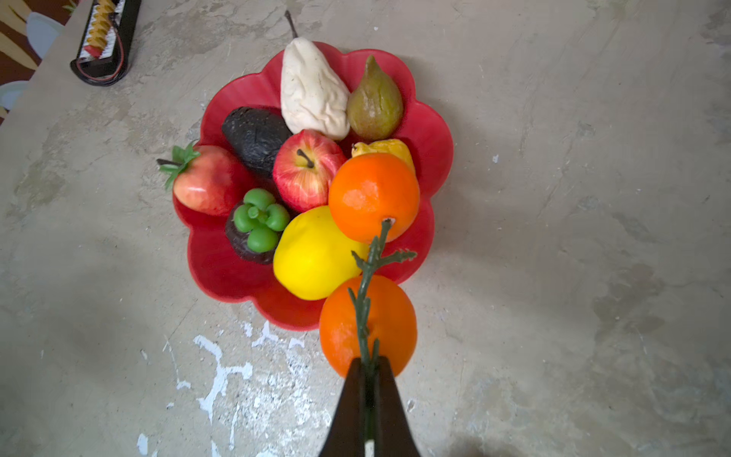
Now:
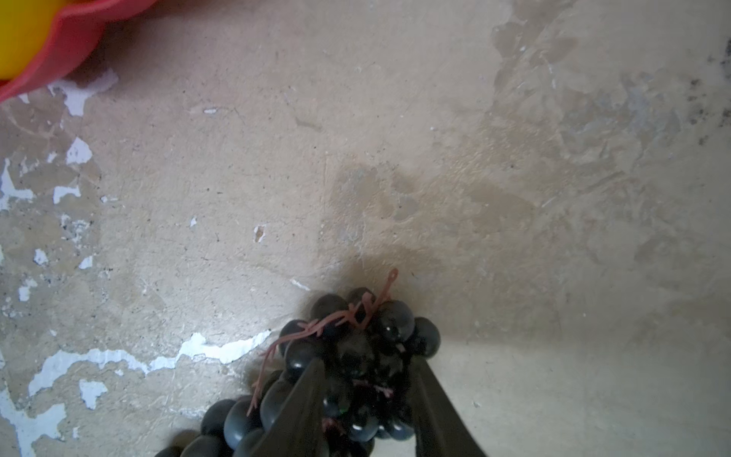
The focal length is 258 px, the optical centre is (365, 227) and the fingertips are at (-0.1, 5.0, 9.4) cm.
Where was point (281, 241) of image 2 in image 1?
[425, 416]
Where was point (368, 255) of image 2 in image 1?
[488, 447]
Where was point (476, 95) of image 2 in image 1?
[580, 344]
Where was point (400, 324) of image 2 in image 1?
out of view
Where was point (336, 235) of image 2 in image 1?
[465, 423]
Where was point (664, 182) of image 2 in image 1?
out of view
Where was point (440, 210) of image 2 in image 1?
[548, 427]
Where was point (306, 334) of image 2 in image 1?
out of view
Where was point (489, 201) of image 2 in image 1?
[590, 431]
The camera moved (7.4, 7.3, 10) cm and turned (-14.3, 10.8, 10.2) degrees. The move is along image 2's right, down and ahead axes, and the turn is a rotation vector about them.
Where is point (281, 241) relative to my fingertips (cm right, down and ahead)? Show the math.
Match in image 1: (425, 416)
Lens distortion: small
Corrected for the turn = (425, 416) rotated by (14.3, -10.8, -10.2) degrees = (393, 320)
Disparity in x = 393 - 281 = 112 px
Pixels from centre = 393 - 365 = 28 px
Depth = (focal length * move right - pixels from centre * move ahead) / disparity = (258 * 7.4 - 28 * 10) / 112 = (1909.2 - 280) / 112 = 1629.2 / 112 = 14.5 cm
Right of the camera = (x - centre x) * depth / focal length = (281 - 365) * 14.5 / 258 = -4.7 cm
Down from the camera = (y - centre y) * depth / focal length = (241 - 227) * 14.5 / 258 = 0.8 cm
From the fingertips = (right, down, depth) - fingertips = (-4.7, 0.8, 14.5) - (-0.1, 5.0, 9.4) = (-4.6, -4.2, 5.1) cm
Is that point where the fingertips would close? no
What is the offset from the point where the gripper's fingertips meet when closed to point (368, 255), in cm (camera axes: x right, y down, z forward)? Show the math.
Match in image 1: (488, 447)
Lens distortion: small
Corrected for the turn = (488, 447) rotated by (14.3, -10.8, -10.2) degrees = (444, 328)
Disparity in x = 444 - 368 = 76 px
Pixels from centre = 444 - 365 = 79 px
Depth = (focal length * move right - pixels from centre * move ahead) / disparity = (258 * 7.4 - 79 * 10) / 76 = (1909.2 - 790) / 76 = 1119.2 / 76 = 14.7 cm
Right of the camera = (x - centre x) * depth / focal length = (368 - 365) * 14.7 / 258 = 0.2 cm
Down from the camera = (y - centre y) * depth / focal length = (255 - 227) * 14.7 / 258 = 1.6 cm
From the fingertips = (right, down, depth) - fingertips = (0.2, 1.6, 14.7) - (-0.1, 5.0, 9.4) = (0.3, -3.4, 5.3) cm
Is that point where the fingertips would close? no
